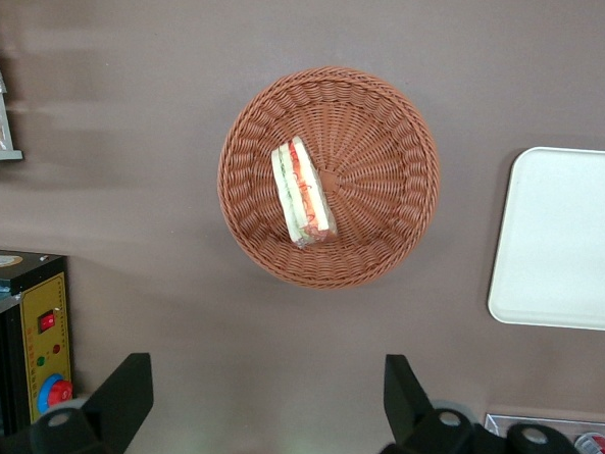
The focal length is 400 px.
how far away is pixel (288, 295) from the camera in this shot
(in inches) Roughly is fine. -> Roughly 24 in from the viewpoint.
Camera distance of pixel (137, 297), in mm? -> Looks like 630 mm.
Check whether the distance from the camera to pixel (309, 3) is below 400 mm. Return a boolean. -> False
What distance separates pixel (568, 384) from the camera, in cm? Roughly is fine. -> That's 63 cm.
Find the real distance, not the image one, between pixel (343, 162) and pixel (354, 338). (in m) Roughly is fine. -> It's about 0.28 m.
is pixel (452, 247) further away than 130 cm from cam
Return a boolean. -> False
